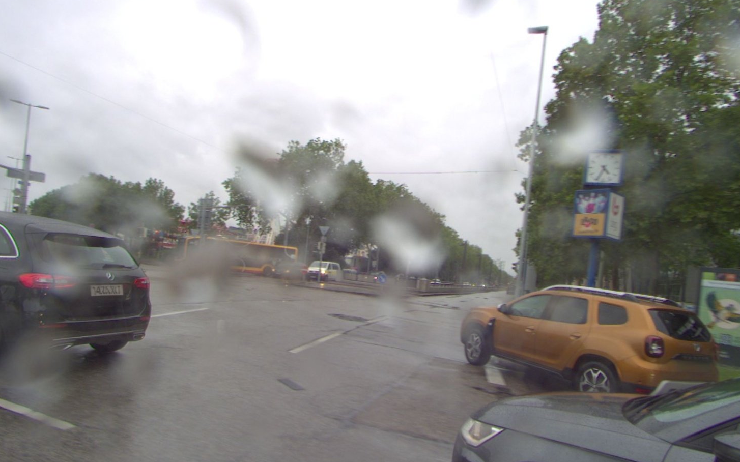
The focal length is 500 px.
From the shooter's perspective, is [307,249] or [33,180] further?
[307,249]

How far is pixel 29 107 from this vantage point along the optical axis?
1394 inches

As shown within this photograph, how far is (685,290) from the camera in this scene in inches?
2778

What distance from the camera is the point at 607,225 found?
14159 millimetres

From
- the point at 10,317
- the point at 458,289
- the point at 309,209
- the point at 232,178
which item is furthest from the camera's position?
the point at 309,209

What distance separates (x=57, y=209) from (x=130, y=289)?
264 feet

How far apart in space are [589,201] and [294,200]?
49.5m

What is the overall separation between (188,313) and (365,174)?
178ft

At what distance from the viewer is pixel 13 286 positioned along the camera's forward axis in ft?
14.5

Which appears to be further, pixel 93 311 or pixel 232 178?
pixel 232 178

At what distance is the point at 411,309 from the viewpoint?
22374 mm

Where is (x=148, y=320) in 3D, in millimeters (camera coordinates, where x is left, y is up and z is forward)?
(2467, -961, 5435)

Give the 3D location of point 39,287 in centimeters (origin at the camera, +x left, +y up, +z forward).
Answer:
(307, -51, 451)

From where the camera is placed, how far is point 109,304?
5.02 meters

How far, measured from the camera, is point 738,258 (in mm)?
32973

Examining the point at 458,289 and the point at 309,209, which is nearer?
the point at 458,289

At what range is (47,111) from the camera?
36041 mm

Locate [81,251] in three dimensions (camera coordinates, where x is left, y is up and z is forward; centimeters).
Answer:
(292, -20, 497)

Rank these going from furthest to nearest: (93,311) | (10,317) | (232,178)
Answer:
1. (232,178)
2. (93,311)
3. (10,317)

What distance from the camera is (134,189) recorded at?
57181 mm

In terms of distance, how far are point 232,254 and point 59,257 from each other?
44.8 metres

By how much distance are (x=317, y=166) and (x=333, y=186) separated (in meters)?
3.32

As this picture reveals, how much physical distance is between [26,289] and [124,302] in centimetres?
92
